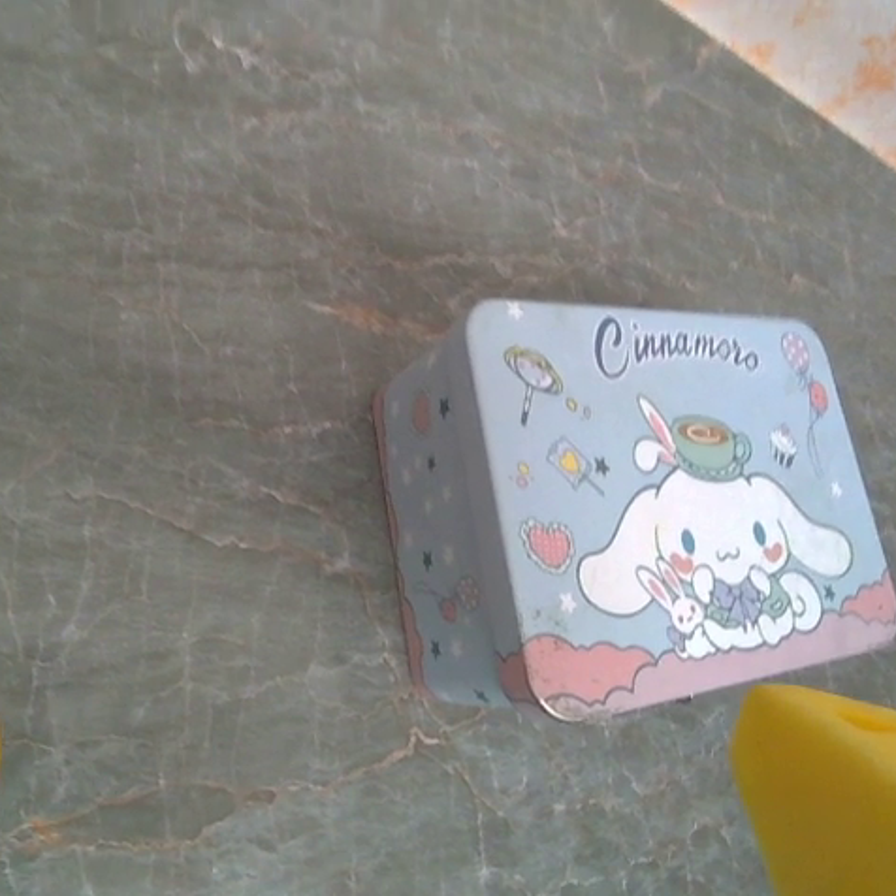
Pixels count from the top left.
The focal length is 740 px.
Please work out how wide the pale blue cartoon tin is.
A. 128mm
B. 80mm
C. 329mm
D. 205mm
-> A. 128mm
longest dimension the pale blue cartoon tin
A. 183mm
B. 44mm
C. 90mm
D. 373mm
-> A. 183mm
